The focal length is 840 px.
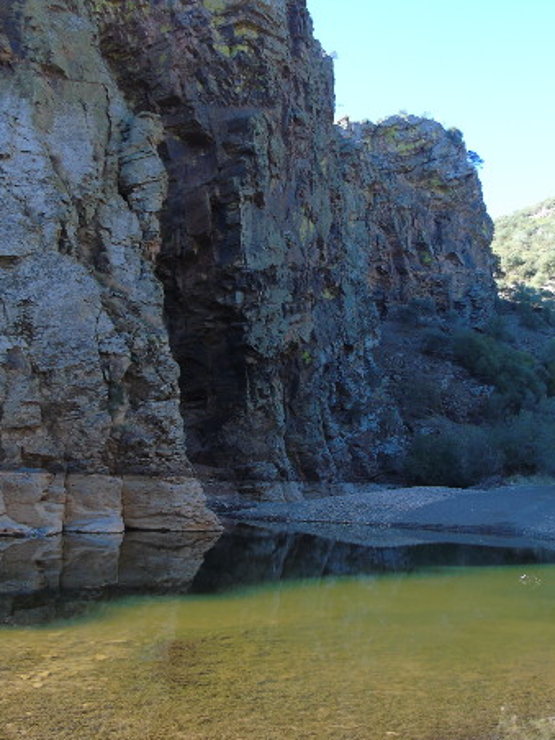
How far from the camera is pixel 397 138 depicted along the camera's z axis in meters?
58.7

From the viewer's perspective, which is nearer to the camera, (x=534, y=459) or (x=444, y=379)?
(x=534, y=459)

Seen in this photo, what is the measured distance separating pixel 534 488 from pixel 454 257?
32.3 m

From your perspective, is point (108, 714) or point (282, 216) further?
point (282, 216)

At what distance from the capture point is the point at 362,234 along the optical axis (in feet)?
143

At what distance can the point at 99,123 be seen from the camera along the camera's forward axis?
22.7 metres

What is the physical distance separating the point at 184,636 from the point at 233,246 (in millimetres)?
20854

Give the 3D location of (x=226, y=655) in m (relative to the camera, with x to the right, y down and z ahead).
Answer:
(-0.51, 2.88, 8.53)

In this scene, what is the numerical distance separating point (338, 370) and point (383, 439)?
13.5 feet

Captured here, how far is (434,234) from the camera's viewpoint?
56.9 m

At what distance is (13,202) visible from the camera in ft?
66.3

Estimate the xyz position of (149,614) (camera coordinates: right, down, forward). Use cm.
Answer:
(-160, 308, 1070)

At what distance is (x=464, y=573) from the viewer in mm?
15373

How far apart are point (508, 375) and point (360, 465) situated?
1518cm

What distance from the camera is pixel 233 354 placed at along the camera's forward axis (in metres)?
30.0

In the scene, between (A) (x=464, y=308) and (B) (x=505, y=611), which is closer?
(B) (x=505, y=611)

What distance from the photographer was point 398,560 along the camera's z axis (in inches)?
687

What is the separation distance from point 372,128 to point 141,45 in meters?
33.5

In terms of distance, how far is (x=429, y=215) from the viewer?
5656cm

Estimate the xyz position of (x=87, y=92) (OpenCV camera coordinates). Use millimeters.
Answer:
(-4995, -7326, 22671)

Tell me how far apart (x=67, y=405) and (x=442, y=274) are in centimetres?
4030

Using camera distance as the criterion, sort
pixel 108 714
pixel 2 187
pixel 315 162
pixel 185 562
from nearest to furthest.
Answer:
pixel 108 714 → pixel 185 562 → pixel 2 187 → pixel 315 162

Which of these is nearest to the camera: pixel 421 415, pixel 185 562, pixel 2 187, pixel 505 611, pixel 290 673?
pixel 290 673
